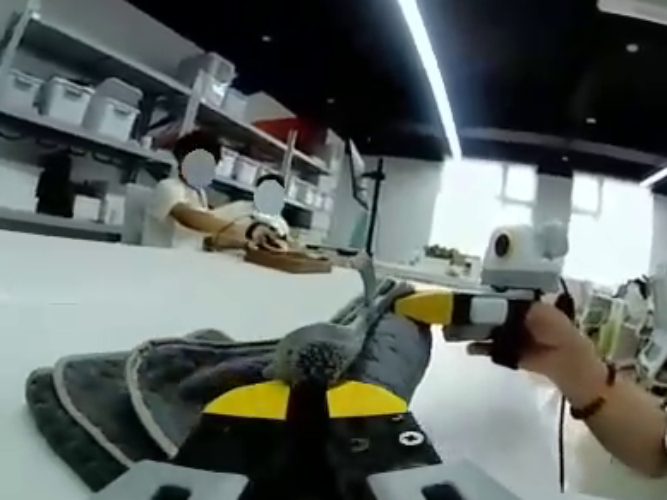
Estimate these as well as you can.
Distance of the point at (52, 134) from the lens? Answer: ~1.94 m
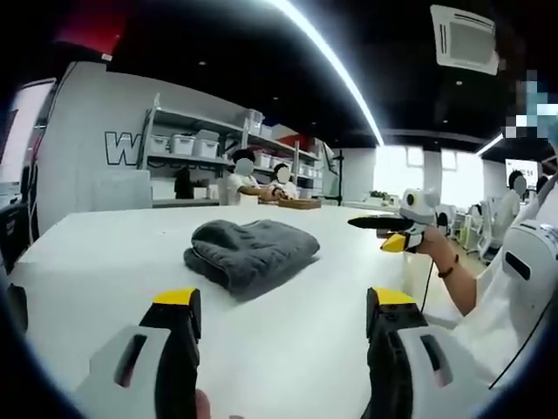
Distance of the point at (249, 200) from the lens? Answer: ~1.83 m
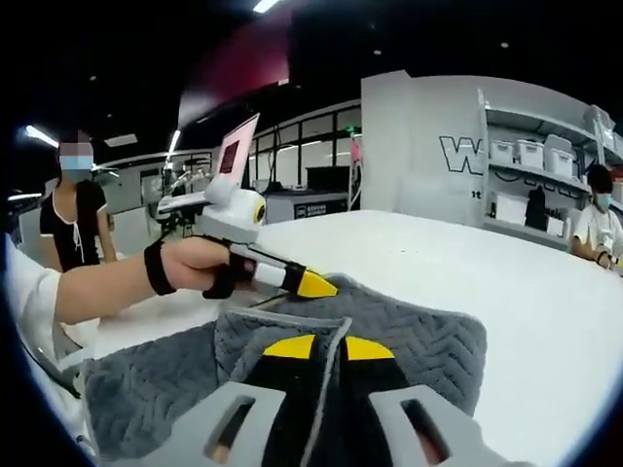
Distance of the point at (408, 161) from the lens? Answer: ~2.29 m
